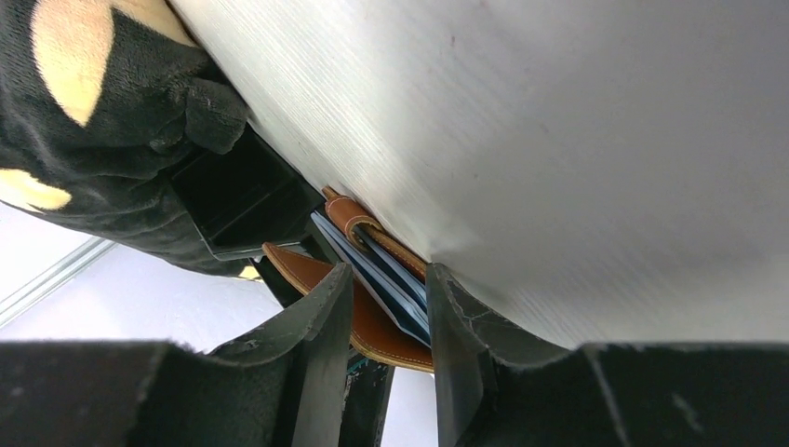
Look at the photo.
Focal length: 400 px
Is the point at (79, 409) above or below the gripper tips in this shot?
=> below
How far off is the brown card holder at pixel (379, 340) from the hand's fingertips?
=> about 1.1 in
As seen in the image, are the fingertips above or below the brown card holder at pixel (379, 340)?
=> above
